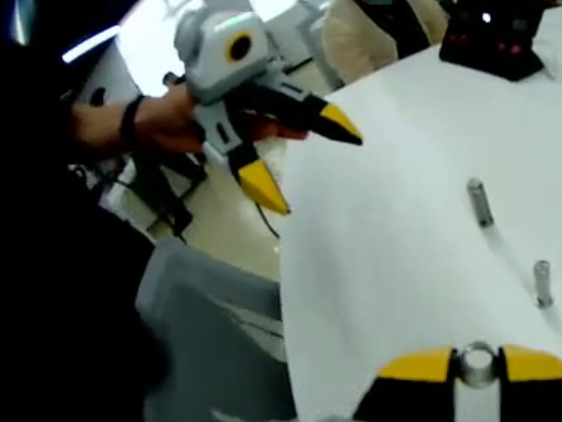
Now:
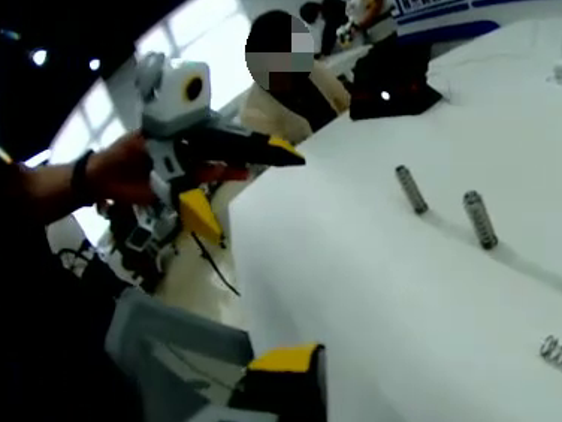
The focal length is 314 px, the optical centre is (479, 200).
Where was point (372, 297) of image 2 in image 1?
[411, 308]
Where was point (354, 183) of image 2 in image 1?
[425, 150]
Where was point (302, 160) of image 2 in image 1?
[359, 140]
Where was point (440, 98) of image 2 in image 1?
[542, 67]
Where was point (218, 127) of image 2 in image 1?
[272, 86]
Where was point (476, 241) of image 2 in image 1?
[532, 293]
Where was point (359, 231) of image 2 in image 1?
[416, 219]
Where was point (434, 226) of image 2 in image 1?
[494, 252]
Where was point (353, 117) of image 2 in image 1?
[443, 58]
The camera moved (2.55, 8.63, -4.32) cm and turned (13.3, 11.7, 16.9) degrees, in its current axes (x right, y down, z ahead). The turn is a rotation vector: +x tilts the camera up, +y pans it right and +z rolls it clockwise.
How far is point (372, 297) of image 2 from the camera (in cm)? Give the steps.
Same point in image 1: (411, 308)
Lens distortion: too large to triangulate
Depth by eye ~ 26.2 cm
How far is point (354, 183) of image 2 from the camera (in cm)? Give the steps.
Same point in image 1: (425, 150)
Lens distortion: too large to triangulate
Depth by eye ~ 42.9 cm
